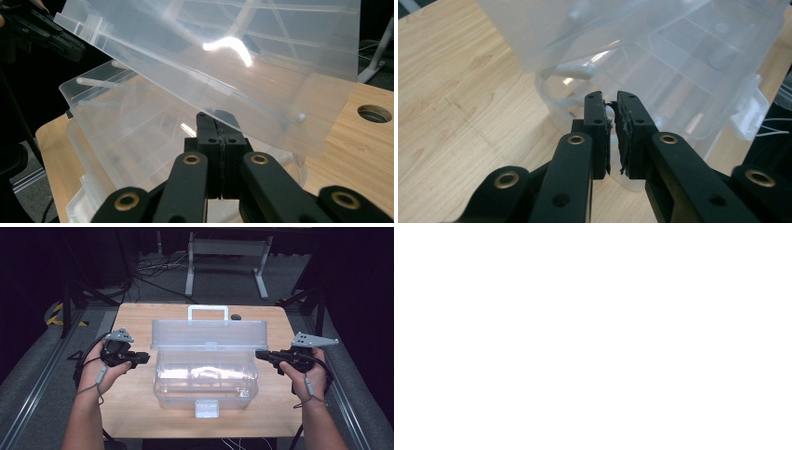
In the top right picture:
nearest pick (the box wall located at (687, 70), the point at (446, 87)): The point at (446, 87)
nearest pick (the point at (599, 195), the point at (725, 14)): The point at (599, 195)
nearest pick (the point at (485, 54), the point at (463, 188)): The point at (463, 188)
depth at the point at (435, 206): 0.245 metres
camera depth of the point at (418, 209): 0.243 metres
